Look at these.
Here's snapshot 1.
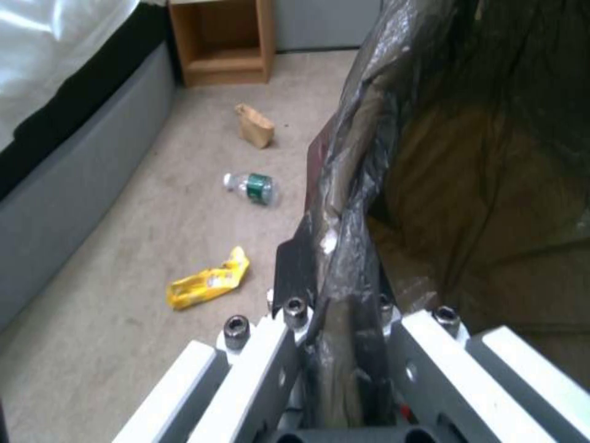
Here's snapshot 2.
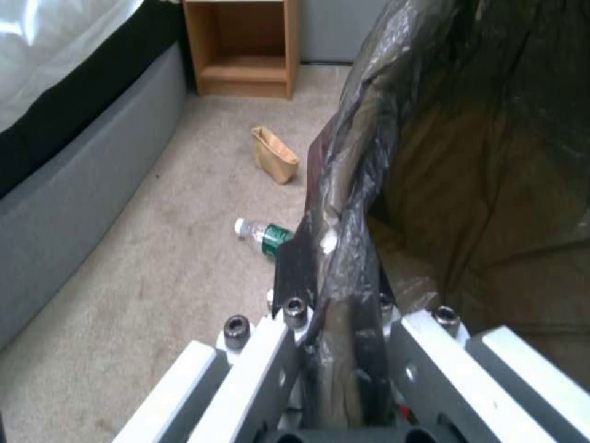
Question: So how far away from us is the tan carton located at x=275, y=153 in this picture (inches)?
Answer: 33.6 inches

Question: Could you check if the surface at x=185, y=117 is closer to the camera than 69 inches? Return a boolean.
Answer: True

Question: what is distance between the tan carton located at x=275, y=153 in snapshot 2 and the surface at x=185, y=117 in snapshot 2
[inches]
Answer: 18.2 inches

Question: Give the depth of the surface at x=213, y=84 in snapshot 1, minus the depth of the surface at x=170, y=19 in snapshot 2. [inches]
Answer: 15.7 inches

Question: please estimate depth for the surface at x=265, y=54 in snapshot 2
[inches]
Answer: 51.3 inches

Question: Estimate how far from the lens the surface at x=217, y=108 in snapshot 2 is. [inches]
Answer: 45.3 inches

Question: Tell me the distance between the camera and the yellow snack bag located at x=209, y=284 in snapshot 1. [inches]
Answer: 26.6 inches

